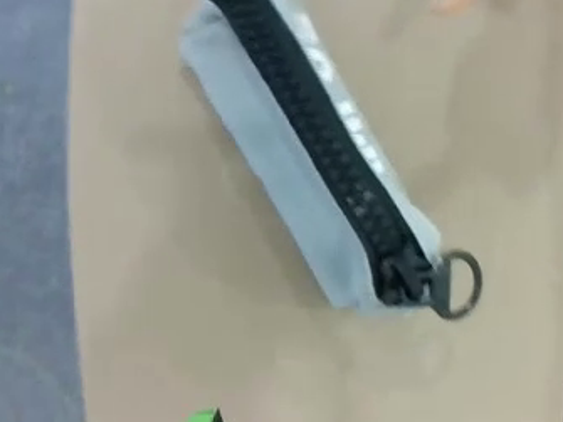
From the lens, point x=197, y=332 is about 396 mm away.
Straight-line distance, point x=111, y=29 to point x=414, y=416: 340 mm.
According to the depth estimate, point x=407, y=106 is 404 mm from the camera.
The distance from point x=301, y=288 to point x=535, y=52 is 239 mm.
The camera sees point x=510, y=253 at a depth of 405 mm.
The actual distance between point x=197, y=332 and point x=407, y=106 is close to 207 mm.
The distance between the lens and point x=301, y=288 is 399 mm.
